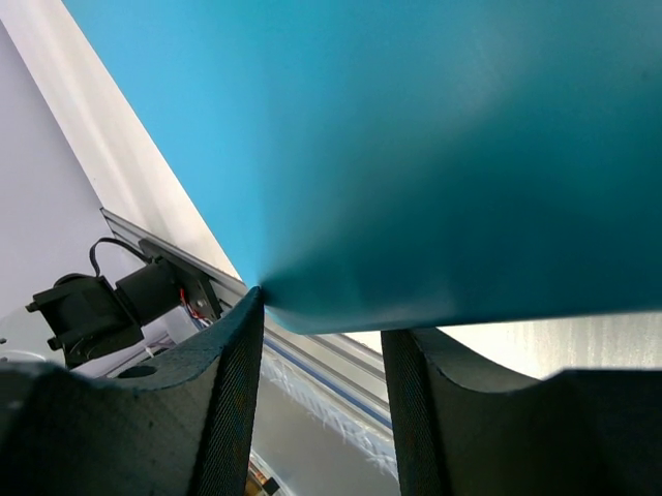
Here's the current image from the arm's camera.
### Give me the range from the camera to pixel x=451, y=297.
8.6 cm

### which one closer to camera, pixel x=354, y=443 or pixel x=355, y=137?
Pixel x=355, y=137

### Along the viewing direction, how far away is pixel x=524, y=276?
7.1 cm

